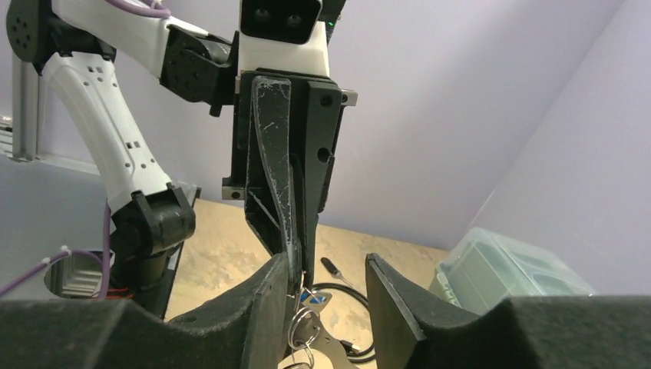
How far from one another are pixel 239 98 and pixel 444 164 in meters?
0.725

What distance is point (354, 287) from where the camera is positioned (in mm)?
654

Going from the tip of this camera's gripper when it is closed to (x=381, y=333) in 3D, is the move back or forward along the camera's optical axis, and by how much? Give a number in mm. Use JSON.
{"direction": "back", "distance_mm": 58}

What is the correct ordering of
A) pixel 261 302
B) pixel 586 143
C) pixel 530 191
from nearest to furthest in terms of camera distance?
pixel 261 302
pixel 586 143
pixel 530 191

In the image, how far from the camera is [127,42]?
331mm

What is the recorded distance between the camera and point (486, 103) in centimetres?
78.3

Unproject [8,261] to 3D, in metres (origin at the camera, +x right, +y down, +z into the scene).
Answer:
(-0.413, 0.093, 0.422)

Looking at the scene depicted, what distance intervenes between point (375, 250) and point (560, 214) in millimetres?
420

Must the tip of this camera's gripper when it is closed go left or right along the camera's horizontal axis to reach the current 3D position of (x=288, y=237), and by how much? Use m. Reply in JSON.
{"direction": "left", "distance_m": 0.022}

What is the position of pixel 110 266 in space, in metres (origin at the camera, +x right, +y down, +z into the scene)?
(-0.298, 0.104, 0.445)

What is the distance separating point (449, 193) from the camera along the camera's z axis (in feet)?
2.919

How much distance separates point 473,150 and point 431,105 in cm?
18.1

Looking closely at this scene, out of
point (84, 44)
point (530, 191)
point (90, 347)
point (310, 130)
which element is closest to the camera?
point (90, 347)

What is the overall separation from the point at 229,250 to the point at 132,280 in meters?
0.187

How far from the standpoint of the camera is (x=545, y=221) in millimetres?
759

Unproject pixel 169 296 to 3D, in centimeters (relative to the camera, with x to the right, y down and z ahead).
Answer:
(-23.4, 15.4, 47.6)

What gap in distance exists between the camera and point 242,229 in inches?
26.71

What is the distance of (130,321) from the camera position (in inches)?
1.33

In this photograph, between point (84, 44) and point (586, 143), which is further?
point (586, 143)

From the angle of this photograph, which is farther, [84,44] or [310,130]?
[84,44]

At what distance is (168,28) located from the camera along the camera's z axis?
303 millimetres

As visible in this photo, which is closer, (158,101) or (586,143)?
(158,101)

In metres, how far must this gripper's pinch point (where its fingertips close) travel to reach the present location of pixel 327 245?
0.602

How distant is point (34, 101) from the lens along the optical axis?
1.866 feet

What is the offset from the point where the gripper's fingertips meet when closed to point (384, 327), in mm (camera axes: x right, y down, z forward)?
(16, 11, -60)

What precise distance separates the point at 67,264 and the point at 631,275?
0.909 metres

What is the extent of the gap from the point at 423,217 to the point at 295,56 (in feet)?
2.525
